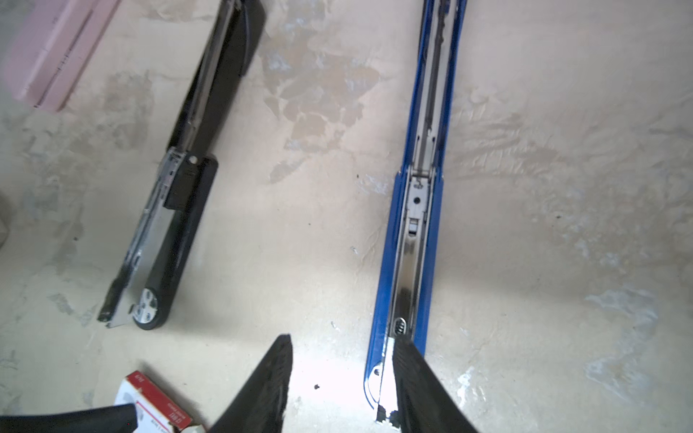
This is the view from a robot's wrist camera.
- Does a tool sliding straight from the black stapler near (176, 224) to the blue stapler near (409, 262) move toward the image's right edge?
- yes
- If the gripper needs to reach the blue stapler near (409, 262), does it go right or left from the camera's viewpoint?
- right
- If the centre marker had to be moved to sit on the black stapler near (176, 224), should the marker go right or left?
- left
